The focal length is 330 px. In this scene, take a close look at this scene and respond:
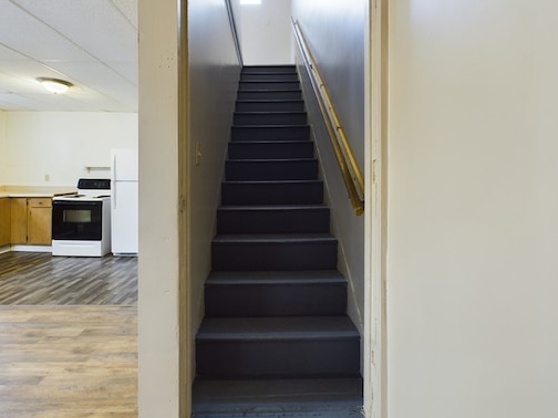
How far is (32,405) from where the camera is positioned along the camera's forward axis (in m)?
1.79

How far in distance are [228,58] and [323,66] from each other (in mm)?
1005

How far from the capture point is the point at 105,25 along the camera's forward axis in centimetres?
246

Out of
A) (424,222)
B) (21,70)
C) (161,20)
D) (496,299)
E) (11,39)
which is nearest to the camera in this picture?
(496,299)

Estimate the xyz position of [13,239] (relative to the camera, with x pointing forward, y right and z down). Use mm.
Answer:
(5281, -4387, 493)

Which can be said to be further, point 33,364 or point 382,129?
point 33,364

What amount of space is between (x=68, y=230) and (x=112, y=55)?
3161 millimetres

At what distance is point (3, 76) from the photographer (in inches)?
146

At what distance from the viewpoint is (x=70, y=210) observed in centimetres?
505

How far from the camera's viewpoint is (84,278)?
4.05 meters

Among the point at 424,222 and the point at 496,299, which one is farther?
the point at 424,222

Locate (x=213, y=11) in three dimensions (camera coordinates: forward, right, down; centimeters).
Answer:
(229, -48, -144)

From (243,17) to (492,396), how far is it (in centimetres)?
667

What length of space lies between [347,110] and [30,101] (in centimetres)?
525

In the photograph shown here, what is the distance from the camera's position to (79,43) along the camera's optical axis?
2.80 meters

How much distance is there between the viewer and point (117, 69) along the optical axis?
11.4 feet

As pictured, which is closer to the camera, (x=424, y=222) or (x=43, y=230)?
(x=424, y=222)

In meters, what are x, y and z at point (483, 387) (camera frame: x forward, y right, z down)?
(0.76, 0.44, 0.39)

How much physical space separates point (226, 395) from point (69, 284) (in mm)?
3159

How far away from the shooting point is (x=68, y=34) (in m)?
2.61

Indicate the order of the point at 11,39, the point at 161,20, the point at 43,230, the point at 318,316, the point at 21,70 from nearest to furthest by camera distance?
the point at 161,20, the point at 318,316, the point at 11,39, the point at 21,70, the point at 43,230

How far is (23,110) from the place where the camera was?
17.8 ft

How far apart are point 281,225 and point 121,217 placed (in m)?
3.66
